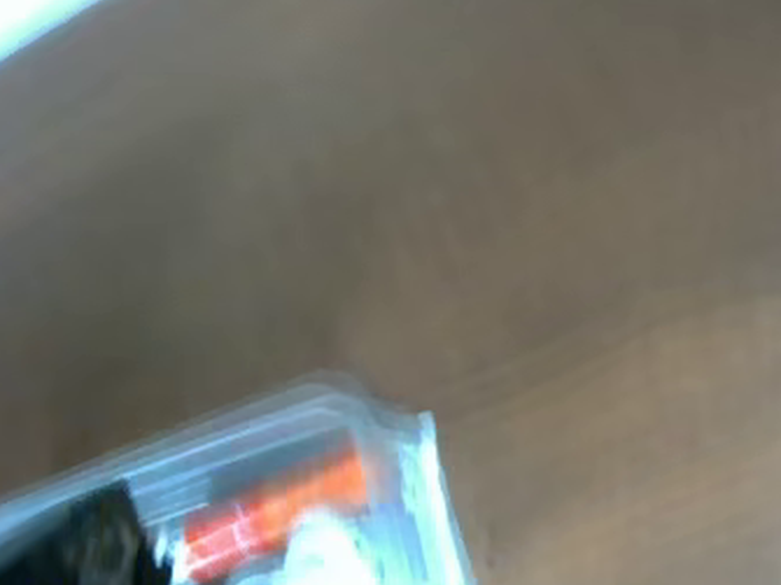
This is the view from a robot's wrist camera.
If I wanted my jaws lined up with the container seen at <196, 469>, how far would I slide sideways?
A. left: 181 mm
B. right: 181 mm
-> A
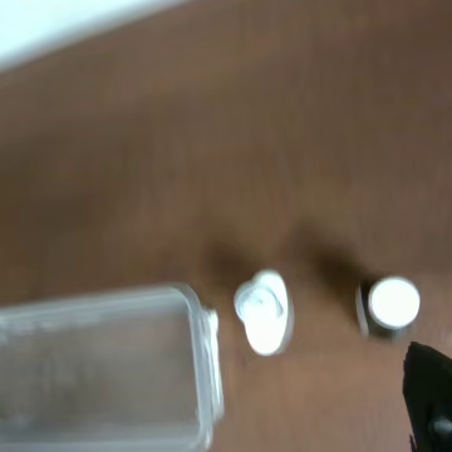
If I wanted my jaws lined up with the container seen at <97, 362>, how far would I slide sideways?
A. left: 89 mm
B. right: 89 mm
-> A
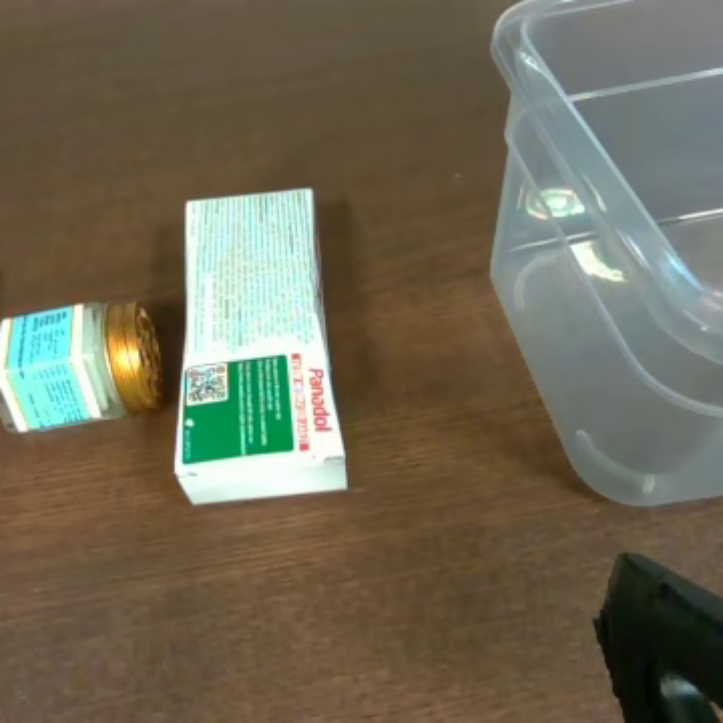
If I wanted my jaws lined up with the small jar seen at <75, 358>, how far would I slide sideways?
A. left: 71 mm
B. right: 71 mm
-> A
